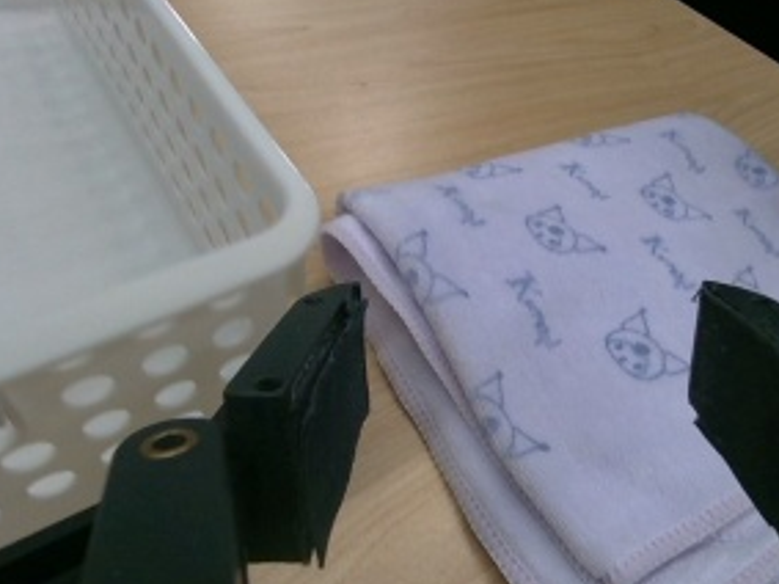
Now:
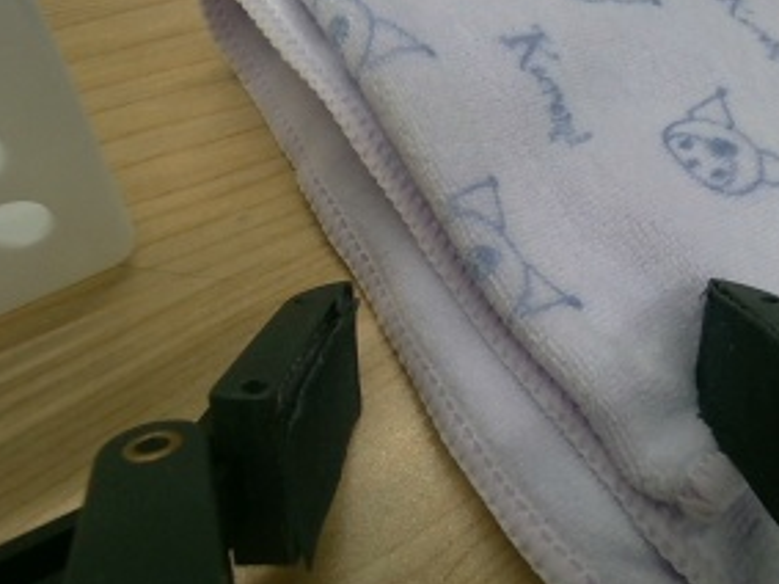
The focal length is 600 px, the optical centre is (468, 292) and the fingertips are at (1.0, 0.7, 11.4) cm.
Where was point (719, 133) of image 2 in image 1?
[639, 339]
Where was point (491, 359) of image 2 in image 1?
[499, 481]
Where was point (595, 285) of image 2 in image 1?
[559, 435]
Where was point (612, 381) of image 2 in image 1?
[565, 497]
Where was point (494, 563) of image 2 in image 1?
out of view
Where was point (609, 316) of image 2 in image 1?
[566, 455]
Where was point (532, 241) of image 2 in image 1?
[522, 410]
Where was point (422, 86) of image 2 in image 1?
[461, 317]
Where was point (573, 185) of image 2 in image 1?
[549, 374]
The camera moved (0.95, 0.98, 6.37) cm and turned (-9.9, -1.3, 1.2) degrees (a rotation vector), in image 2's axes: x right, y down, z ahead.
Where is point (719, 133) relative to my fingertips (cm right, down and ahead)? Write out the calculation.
Match in image 1: (639, 339)
Lens distortion: small
Corrected for the turn = (639, 339) rotated by (9.9, 1.3, -1.2) degrees = (654, 231)
Disparity in y = 231 - 133 = 98 px
Pixels from centre = 231 - 292 = -61 px
Depth = (focal length · move down - pixels from centre · move ahead) / disparity = (600 · 0.98 - (-61) · 6.37) / 98 = (588 - (-388.57)) / 98 = 976.57 / 98 = 10.0 cm
Right of the camera = (x - centre x) · depth / focal length = (719 - 468) · 10.0 / 600 = 4.2 cm
Down from the camera = (y - centre y) · depth / focal length = (133 - 292) · 10.0 / 600 = -2.6 cm
Offset = (right, down, depth) - fingertips = (4.2, -2.6, 10.0) - (1.0, 0.7, 11.4) = (3.2, -3.3, -1.4) cm
If I closed now, would that point be between the fingertips? no
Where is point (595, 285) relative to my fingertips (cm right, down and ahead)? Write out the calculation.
Match in image 1: (559, 435)
Lens distortion: small
Corrected for the turn = (559, 435) rotated by (9.9, 1.3, -1.2) degrees = (572, 327)
Disparity in y = 327 - 285 = 42 px
Pixels from centre = 327 - 292 = 35 px
Depth = (focal length · move down - pixels from centre · move ahead) / disparity = (600 · 0.98 - 35 · 6.37) / 42 = (588 - 222.95) / 42 = 365.05 / 42 = 8.7 cm
Right of the camera = (x - centre x) · depth / focal length = (595 - 468) · 8.7 / 600 = 1.8 cm
Down from the camera = (y - centre y) · depth / focal length = (285 - 292) · 8.7 / 600 = -0.1 cm
Offset = (right, down, depth) - fingertips = (1.8, -0.1, 8.7) - (1.0, 0.7, 11.4) = (0.8, -0.8, -2.7) cm
If I closed now, would that point be between the fingertips? maybe
